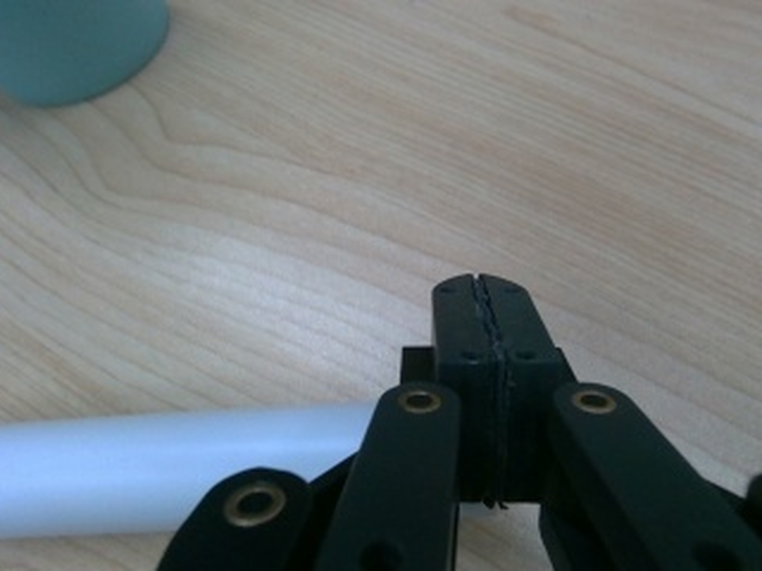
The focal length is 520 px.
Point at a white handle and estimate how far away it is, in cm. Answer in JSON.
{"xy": [94, 474], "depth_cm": 10.9}
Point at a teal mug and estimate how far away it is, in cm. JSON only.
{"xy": [55, 51], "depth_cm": 16.5}
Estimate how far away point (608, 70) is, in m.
0.17
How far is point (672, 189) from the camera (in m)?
0.15
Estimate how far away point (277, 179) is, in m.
0.16
